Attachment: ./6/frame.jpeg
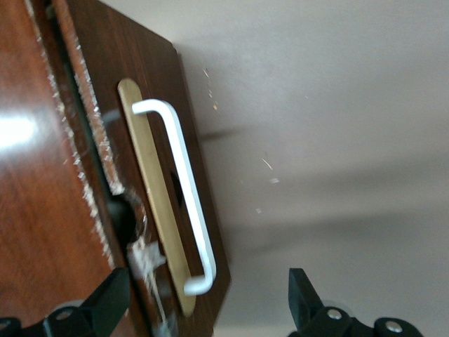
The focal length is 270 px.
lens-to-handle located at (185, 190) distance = 0.216 metres.
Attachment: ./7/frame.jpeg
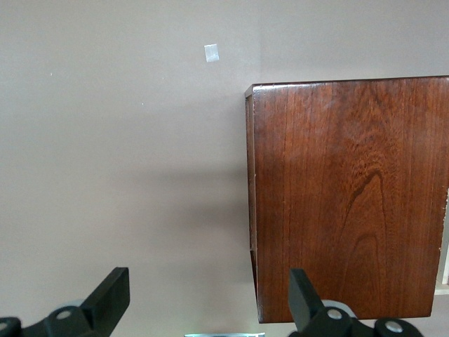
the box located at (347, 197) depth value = 0.358 metres.
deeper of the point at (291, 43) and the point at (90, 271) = The point at (90, 271).
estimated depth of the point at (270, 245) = 0.375 metres.
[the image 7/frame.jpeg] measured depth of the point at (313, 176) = 0.352 metres.
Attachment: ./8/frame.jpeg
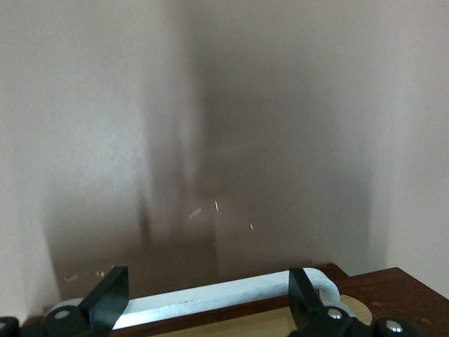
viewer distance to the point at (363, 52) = 0.294 metres.
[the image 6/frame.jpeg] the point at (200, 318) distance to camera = 0.269 metres.
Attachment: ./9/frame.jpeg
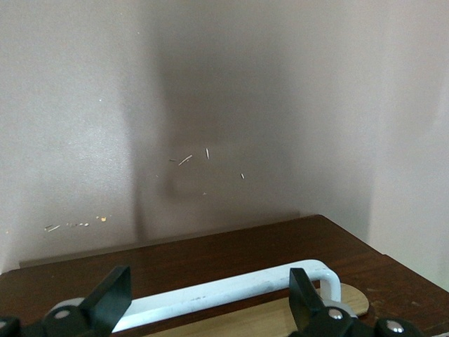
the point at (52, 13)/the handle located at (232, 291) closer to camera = The handle located at (232, 291).
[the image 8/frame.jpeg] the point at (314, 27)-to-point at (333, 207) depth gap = 0.045 metres.
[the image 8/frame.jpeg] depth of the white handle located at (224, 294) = 0.152 metres.
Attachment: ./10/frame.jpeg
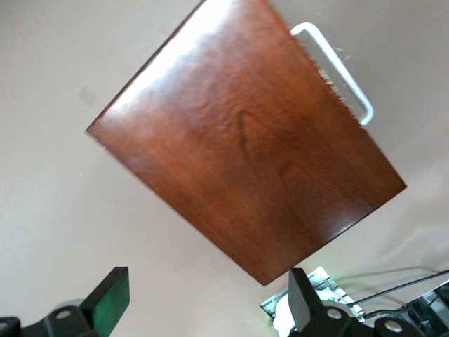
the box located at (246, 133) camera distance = 0.334 metres.
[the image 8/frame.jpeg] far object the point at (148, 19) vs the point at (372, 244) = The point at (372, 244).
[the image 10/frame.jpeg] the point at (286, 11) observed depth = 0.468 metres.
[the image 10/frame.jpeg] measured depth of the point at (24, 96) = 0.522 metres.
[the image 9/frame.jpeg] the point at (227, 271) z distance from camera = 0.234 metres.
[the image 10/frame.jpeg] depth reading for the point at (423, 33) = 0.481 metres.
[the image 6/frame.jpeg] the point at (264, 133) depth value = 0.350 metres.
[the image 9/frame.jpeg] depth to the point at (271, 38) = 0.277 metres.
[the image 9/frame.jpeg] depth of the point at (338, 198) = 0.347 metres.
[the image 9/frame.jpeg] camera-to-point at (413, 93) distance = 0.341 metres.
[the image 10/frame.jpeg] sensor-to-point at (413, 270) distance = 0.679 metres.
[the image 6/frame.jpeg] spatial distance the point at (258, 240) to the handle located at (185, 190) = 0.202 metres.
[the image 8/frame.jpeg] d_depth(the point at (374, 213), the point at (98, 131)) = 0.078 metres.
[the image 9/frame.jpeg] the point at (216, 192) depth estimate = 0.300 metres.
